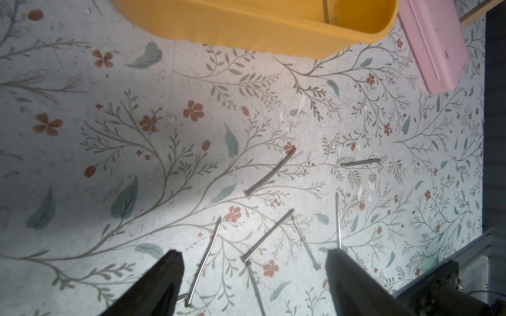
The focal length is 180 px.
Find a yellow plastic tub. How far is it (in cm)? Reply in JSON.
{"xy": [278, 26], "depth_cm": 12.3}
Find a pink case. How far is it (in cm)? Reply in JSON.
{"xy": [429, 18], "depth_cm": 24.7}
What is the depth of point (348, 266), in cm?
7.9
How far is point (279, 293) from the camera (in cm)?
19.3
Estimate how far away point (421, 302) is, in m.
0.295
